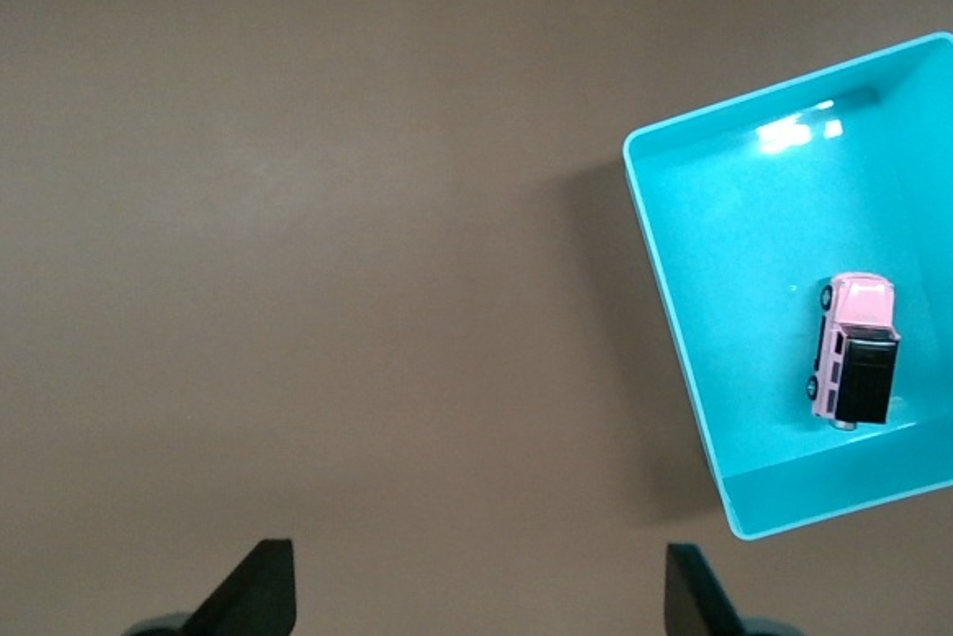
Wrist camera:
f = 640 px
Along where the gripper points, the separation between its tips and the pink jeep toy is 13.7 inches.
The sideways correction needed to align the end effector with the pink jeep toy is 10.9 inches right.
